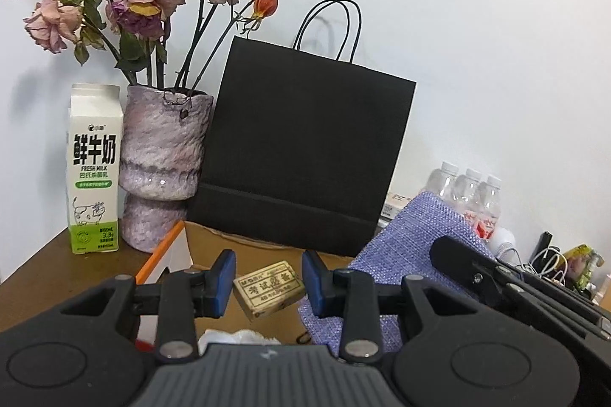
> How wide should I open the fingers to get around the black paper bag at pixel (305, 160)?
It measures about 0.253 metres.
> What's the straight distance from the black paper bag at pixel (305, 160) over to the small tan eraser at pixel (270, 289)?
Just about 0.294 metres.
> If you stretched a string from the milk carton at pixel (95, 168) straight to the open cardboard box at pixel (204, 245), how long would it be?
Looks like 0.182 metres.
